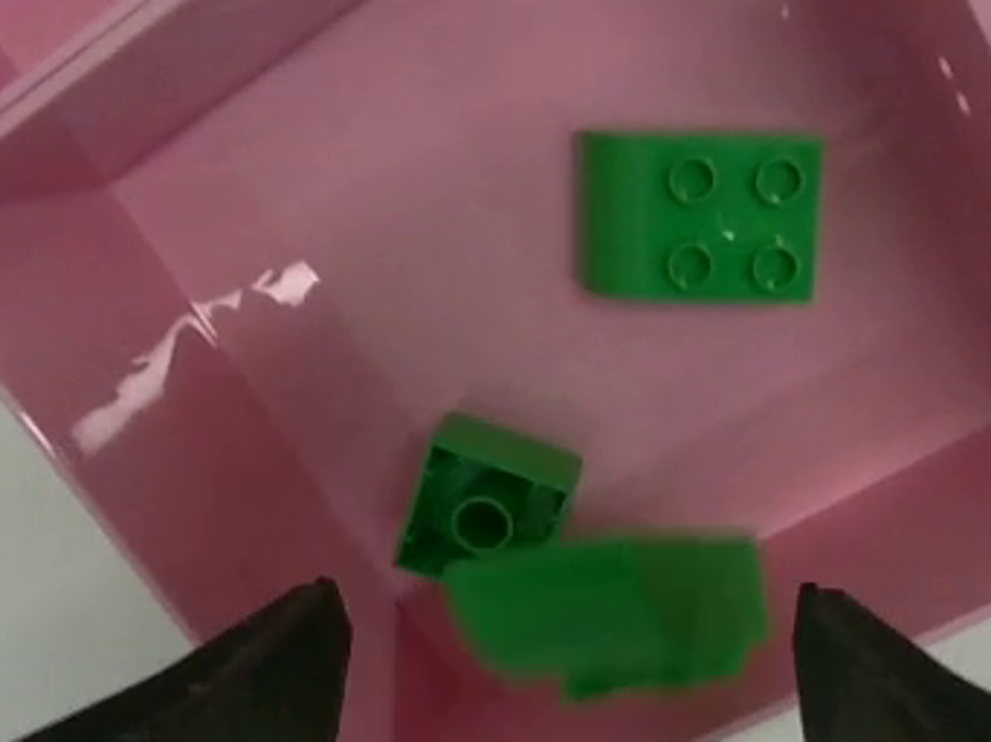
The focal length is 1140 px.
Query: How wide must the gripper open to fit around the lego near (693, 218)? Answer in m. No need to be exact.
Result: It's about 0.03 m across.
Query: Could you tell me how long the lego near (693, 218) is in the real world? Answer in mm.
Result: Around 46 mm long.
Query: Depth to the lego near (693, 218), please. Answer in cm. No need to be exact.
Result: Somewhere near 22 cm.
